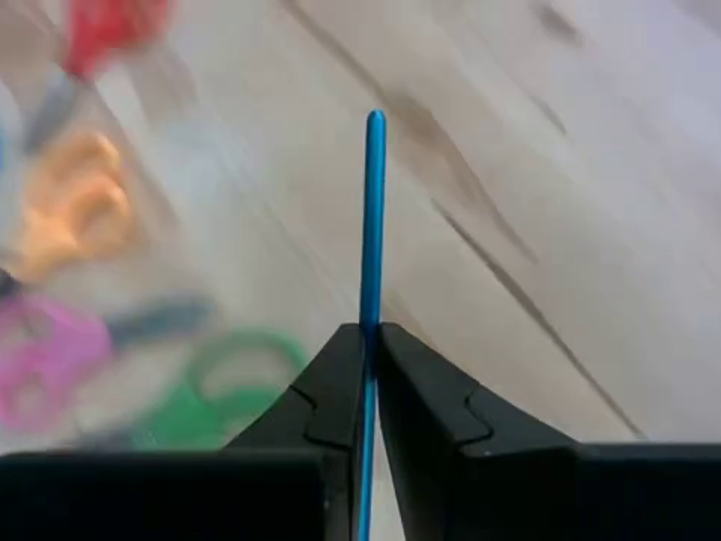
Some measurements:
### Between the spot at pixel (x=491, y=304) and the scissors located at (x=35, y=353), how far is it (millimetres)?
200 mm.

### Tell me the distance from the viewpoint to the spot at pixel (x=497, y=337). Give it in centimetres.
18.1 cm.

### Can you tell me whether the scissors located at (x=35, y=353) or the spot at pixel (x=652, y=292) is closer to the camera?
The spot at pixel (x=652, y=292).

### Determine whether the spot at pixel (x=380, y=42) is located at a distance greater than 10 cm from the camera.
Yes.

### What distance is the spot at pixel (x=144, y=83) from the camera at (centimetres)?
23.4 cm.

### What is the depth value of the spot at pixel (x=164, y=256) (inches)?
8.4 in.

